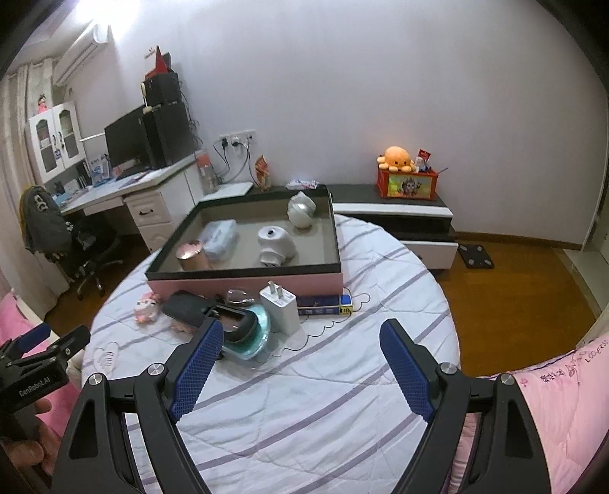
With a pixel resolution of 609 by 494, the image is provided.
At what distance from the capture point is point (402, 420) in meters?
0.163

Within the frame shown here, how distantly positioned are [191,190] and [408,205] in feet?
4.074

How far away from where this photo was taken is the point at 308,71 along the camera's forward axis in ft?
3.228

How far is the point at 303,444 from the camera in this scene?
16.0cm

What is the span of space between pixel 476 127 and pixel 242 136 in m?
1.487

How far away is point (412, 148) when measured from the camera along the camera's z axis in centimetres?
118.0

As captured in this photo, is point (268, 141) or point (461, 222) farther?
point (461, 222)

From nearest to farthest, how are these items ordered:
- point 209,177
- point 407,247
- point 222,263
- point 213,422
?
point 213,422 → point 222,263 → point 407,247 → point 209,177

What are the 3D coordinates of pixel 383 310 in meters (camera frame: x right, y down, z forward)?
(0.102, 0.061, 0.270)

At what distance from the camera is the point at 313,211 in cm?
44.0

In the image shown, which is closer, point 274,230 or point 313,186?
point 274,230

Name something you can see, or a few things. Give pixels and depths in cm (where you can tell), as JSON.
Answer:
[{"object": "clear case", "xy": [220, 236]}, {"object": "blue box", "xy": [324, 304], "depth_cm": 27.8}, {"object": "copper cup", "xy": [192, 256], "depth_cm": 31.4}, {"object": "teal dish", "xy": [251, 334], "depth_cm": 22.2}, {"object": "white charger", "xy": [279, 310], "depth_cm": 24.1}, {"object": "pink box", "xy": [243, 283], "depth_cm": 28.3}]

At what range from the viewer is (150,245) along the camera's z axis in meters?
1.226

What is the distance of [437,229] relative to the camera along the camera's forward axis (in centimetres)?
109.1

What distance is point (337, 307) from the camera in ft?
0.896

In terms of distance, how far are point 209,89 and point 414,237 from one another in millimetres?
1480

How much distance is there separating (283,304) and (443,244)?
114.9cm

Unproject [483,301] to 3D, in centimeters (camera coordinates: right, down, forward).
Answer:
(103.5, 23.5, 101.4)
